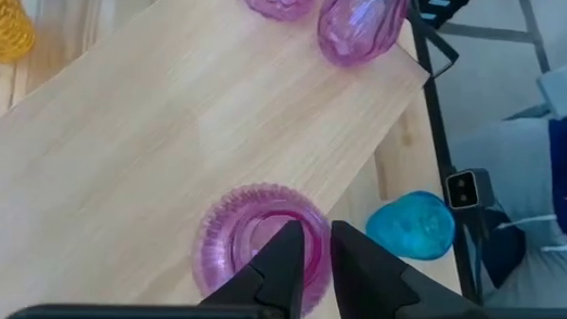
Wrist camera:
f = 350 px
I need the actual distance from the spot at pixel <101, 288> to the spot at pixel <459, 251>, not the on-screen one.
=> 407 millimetres
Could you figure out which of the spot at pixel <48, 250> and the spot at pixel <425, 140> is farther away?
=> The spot at pixel <425, 140>
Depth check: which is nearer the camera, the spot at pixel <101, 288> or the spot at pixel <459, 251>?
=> The spot at pixel <101, 288>
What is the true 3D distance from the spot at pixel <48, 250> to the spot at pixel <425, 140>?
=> 434 millimetres
